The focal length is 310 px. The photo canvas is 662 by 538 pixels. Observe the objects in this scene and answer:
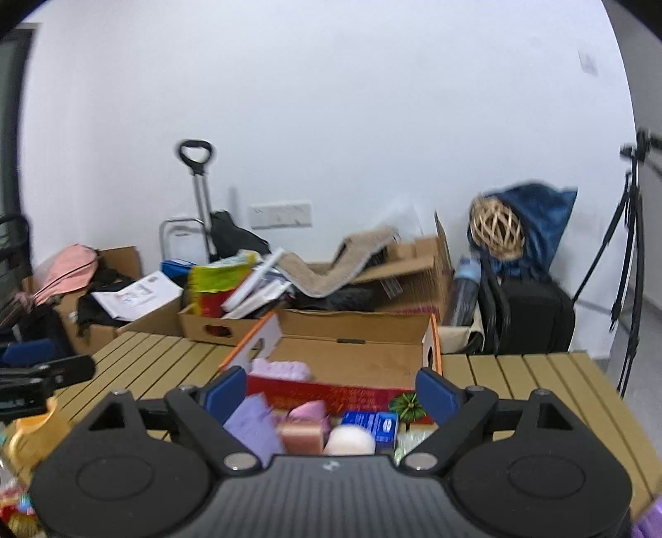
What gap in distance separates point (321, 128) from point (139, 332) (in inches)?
36.21

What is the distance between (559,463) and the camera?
0.045m

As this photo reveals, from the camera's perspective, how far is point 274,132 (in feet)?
3.390

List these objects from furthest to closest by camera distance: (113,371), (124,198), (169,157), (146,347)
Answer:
(124,198), (169,157), (146,347), (113,371)

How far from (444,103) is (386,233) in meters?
0.553

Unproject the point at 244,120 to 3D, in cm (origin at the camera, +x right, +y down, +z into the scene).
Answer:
(-34.7, -70.7, 103.4)

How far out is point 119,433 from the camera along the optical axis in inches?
2.21

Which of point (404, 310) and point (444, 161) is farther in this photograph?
point (444, 161)

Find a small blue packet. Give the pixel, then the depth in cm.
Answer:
(372,424), 38.3 cm

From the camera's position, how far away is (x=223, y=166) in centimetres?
112.6

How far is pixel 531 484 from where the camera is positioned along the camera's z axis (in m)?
0.042

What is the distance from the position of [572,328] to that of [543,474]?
2.874 feet

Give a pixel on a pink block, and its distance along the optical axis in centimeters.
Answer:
(302, 439), 32.2 centimeters

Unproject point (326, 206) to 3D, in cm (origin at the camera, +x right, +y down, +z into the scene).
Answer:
(-2.1, -34.2, 110.6)

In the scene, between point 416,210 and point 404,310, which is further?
point 416,210

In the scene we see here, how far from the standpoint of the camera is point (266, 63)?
0.922 metres

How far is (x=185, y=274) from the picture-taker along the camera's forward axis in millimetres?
1201

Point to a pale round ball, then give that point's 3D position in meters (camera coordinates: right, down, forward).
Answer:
[350, 441], at (0.021, 0.164, 0.330)

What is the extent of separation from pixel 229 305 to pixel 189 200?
842 mm

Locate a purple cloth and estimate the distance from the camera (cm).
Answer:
(253,426), 31.0 cm

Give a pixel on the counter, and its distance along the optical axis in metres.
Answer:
(538, 373), 0.466 metres

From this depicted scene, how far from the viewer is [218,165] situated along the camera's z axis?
1131 millimetres
